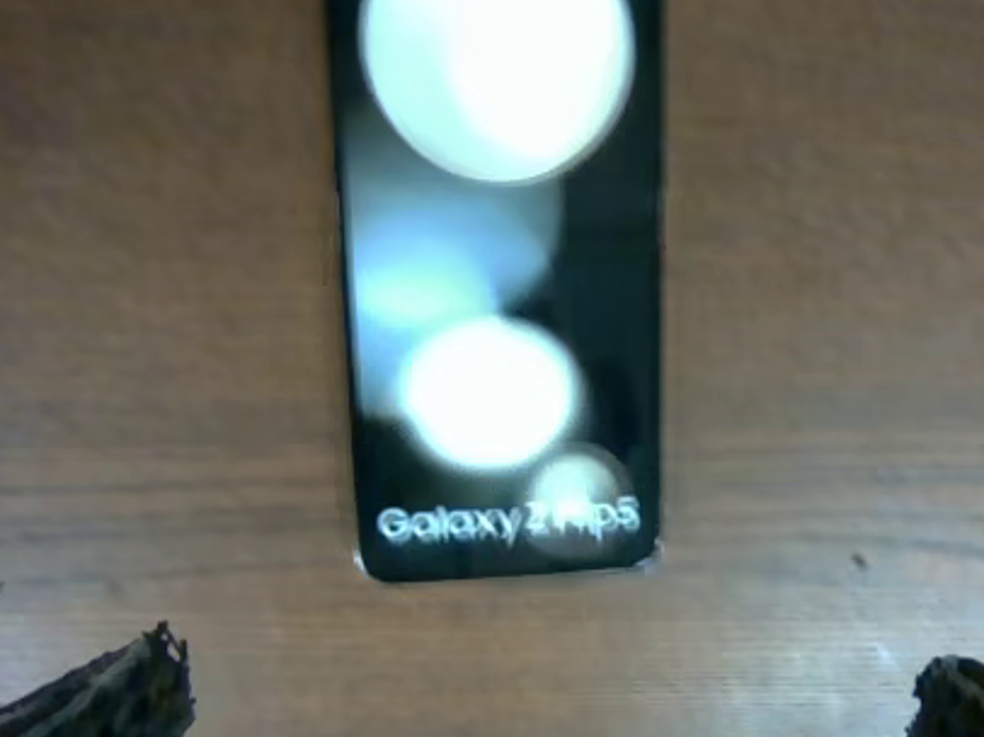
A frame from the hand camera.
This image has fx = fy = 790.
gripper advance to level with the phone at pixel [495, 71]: 11.2 centimetres
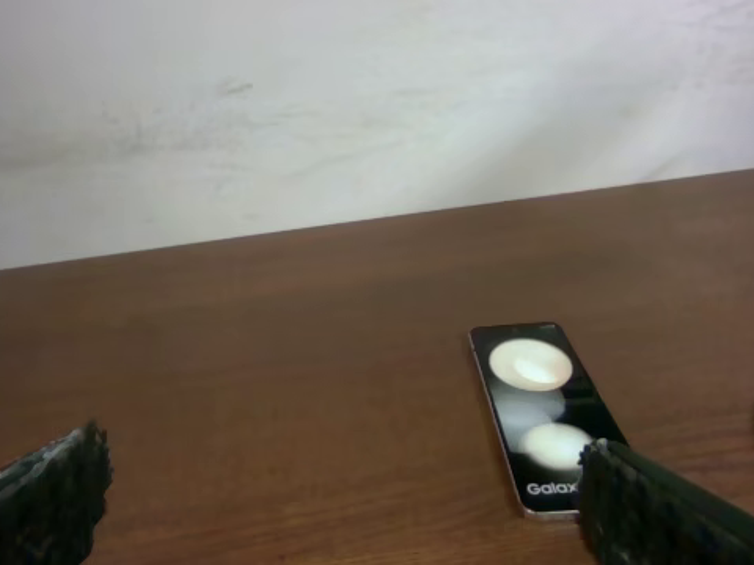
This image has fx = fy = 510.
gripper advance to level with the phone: 18.9 centimetres
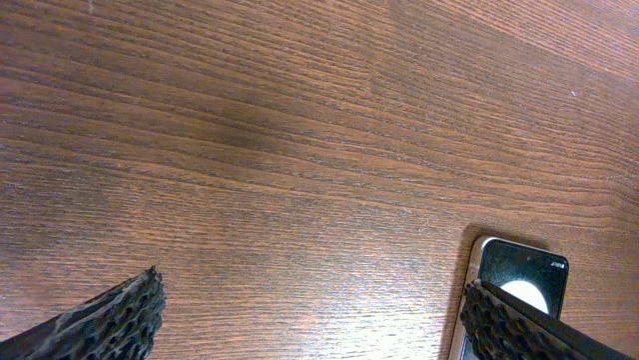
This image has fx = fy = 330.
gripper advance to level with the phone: 7.0 centimetres
